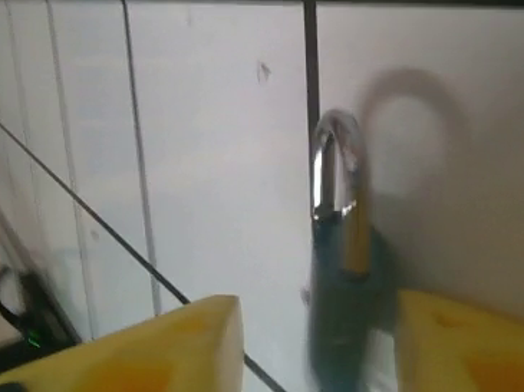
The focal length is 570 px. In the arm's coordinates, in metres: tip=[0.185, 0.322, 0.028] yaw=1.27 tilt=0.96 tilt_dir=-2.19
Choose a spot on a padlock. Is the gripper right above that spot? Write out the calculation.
Padlock: at (343, 316)
Where the gripper would land: (379, 296)
Offset right in the image ~ -0.007 m
Offset up in the image ~ -0.006 m
Image right, in the arm's axes = (cos(yaw), sin(yaw)) = (cos(1.27), sin(1.27)) = (0.296, 0.955)
Image up, in the arm's axes = (-sin(yaw), cos(yaw)) = (-0.955, 0.296)
Move = offset right * image right + offset up * image up = -0.007 * (0.296, 0.955) + (-0.006) * (-0.955, 0.296) = (0.004, -0.008) m
Goal = tip + move = (0.185, 0.322) + (0.004, -0.008) = (0.189, 0.314) m
Length of the move = sqrt(0.004**2 + (-0.008)**2) = 0.009 m
Lined up (within 0.02 m)? 0.009 < 0.02, so yes
